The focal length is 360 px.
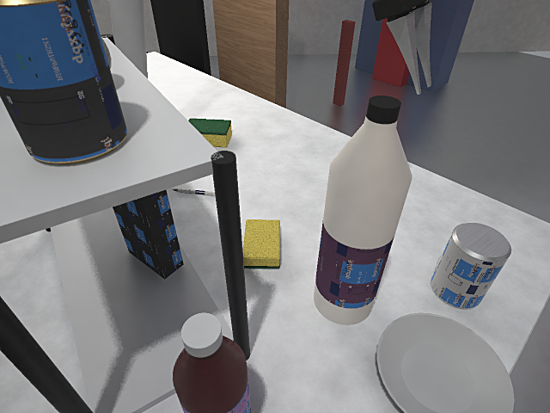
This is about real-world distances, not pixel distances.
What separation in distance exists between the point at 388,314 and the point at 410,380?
0.097m

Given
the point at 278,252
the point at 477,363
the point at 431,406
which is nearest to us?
the point at 431,406

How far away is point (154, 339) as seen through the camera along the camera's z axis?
18.62 inches

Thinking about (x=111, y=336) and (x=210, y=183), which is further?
(x=210, y=183)

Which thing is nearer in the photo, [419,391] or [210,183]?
[419,391]

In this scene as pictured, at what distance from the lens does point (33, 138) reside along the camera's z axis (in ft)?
0.819

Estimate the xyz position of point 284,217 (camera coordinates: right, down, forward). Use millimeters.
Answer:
(17, 20, 681)

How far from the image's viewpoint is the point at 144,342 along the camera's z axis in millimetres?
470

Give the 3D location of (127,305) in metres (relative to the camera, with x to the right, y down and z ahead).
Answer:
(-0.212, 0.141, 0.513)

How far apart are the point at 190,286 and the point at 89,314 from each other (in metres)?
0.141

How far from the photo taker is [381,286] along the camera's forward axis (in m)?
0.558

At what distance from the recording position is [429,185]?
763 millimetres

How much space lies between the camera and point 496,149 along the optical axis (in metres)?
2.363

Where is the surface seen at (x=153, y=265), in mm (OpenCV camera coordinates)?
(-187, 90, 548)

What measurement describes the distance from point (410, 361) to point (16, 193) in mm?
462

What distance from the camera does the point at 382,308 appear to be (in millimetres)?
527

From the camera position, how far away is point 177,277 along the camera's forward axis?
55.2cm

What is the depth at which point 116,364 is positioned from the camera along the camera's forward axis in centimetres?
44.7

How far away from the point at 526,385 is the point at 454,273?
103.7cm

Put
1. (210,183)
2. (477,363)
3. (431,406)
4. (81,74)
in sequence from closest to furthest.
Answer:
1. (81,74)
2. (431,406)
3. (477,363)
4. (210,183)

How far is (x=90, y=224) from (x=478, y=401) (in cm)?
64.5

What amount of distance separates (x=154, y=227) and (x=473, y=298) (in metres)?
0.459

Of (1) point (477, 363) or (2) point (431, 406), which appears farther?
(1) point (477, 363)
